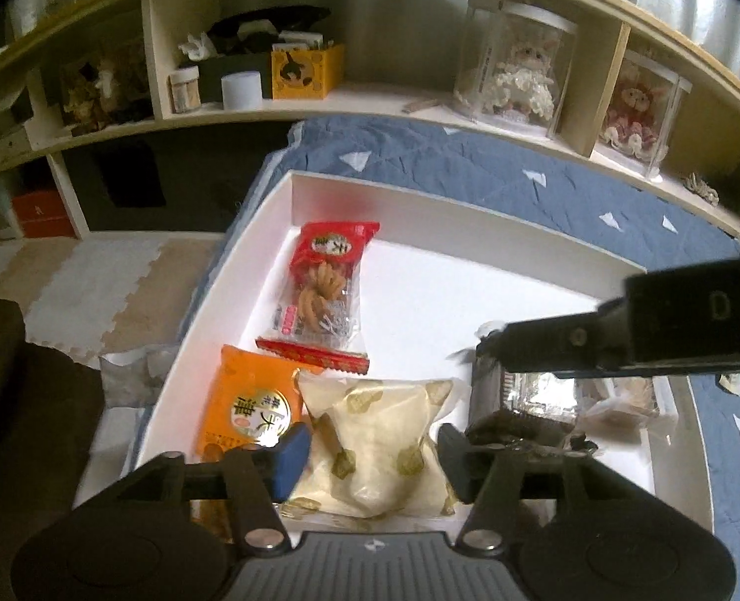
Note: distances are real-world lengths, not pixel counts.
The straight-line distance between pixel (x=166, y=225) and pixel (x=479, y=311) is 27 inches.
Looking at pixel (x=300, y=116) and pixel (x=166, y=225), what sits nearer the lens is pixel (x=300, y=116).
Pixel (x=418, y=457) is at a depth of 6 inches.
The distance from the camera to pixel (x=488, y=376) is 8 inches.
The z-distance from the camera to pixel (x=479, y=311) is 10 inches.
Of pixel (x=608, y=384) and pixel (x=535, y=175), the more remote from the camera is pixel (x=535, y=175).
